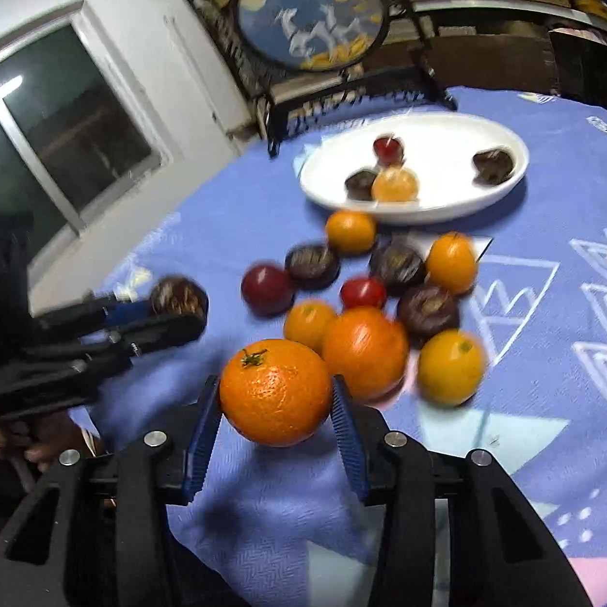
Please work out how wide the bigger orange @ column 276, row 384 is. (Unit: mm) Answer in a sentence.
It's about 43 mm across.
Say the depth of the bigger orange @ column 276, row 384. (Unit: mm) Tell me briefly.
Estimated at 102 mm.
